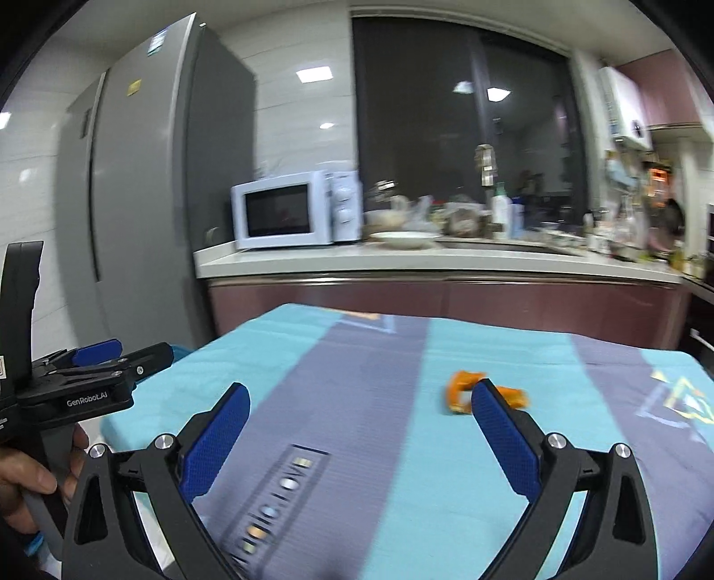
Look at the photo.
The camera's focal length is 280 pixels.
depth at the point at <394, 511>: 17cm.
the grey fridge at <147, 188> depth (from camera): 60cm.
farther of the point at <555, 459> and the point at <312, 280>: The point at <312, 280>.
